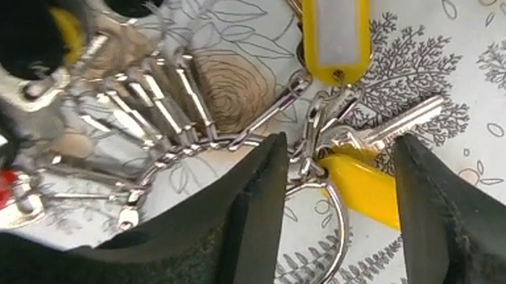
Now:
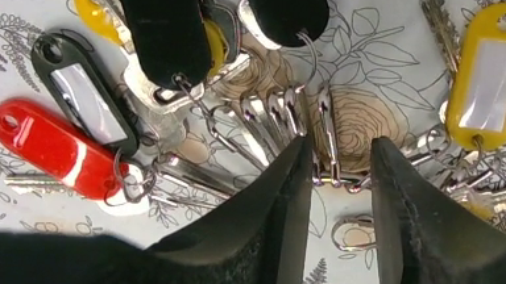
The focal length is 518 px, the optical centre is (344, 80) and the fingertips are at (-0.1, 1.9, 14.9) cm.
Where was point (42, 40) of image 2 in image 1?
out of view
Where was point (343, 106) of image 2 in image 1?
[209, 69]
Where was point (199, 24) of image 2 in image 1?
[46, 12]
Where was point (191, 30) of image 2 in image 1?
[40, 20]
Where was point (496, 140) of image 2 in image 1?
[356, 72]
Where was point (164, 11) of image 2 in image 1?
[10, 5]
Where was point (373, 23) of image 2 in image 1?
out of view
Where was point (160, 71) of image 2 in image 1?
[19, 66]
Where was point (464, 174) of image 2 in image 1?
[333, 110]
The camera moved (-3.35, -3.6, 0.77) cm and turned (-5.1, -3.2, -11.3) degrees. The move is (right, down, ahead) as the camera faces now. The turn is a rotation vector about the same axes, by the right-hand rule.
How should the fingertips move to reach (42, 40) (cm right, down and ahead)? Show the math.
In image 1: out of view, so can't triangulate
Depth ≈ 16.0 cm
Right of the camera = (x − centre x) × depth / focal length = (42 − 344) × 16.0 / 518 = -9.3 cm
Down from the camera = (y − centre y) × depth / focal length = (40 − 80) × 16.0 / 518 = -1.2 cm
From the fingertips = (right, down, depth) − fingertips = (-9.3, -1.2, 16.0) − (-0.1, 1.9, 14.9) = (-9.2, -3.1, 1.1) cm
Between the fingers? no
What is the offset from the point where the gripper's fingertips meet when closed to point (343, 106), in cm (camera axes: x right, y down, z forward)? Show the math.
In image 1: (209, 69)
Lens distortion: small
Without the rotation = (209, 69) rotated by (5.1, 3.2, 11.3) degrees = (248, 0)
Parallax in y = 0 − 106 = -106 px
Pixels from centre = 0 − 80 = -80 px
Depth = (focal length × move down − pixels from centre × move ahead) / parallax = (518 × (-3.6) − (-80) × 0.77) / (-106) = (-1864.8 − (-61.6)) / (-106) = -1803.2 / (-106) = 17.0 cm
Right of the camera = (x − centre x) × depth / focal length = (343 − 344) × 17.0 / 518 = 0.0 cm
Down from the camera = (y − centre y) × depth / focal length = (106 − 80) × 17.0 / 518 = 0.9 cm
From the fingertips = (right, down, depth) − fingertips = (0.0, 0.9, 17.0) − (-0.1, 1.9, 14.9) = (0.1, -1.0, 2.1) cm
Between the fingers? no
